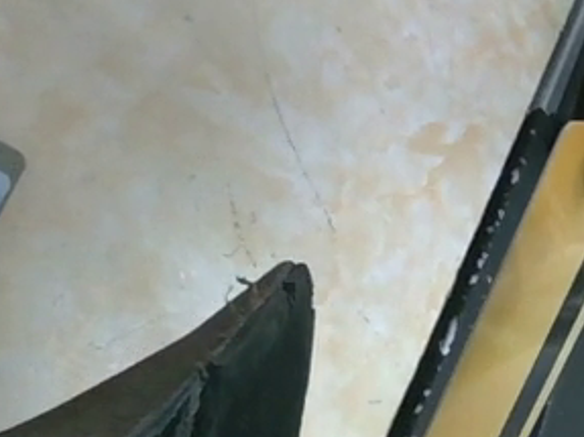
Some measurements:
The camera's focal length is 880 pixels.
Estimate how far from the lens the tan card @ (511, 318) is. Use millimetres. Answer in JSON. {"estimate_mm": 167}
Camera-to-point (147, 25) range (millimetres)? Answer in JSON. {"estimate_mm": 329}
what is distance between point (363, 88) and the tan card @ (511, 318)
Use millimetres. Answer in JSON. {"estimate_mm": 228}
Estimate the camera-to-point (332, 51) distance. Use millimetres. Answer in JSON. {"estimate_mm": 377}
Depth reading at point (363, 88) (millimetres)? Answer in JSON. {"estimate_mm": 381}
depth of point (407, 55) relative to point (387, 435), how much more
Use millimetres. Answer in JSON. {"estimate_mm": 55}
